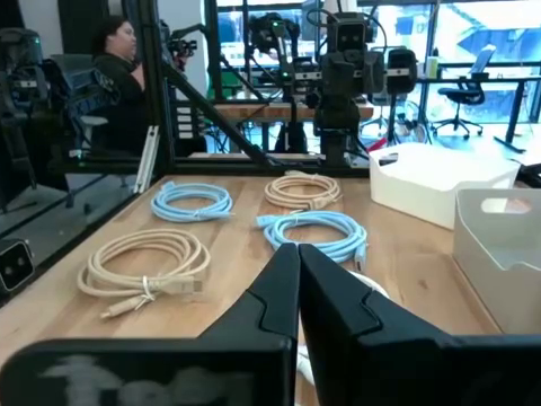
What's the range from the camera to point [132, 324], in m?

Maybe 0.357 m.

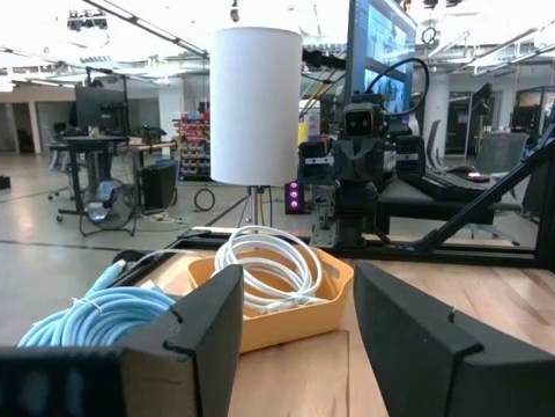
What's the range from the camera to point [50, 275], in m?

Maybe 2.318 m.

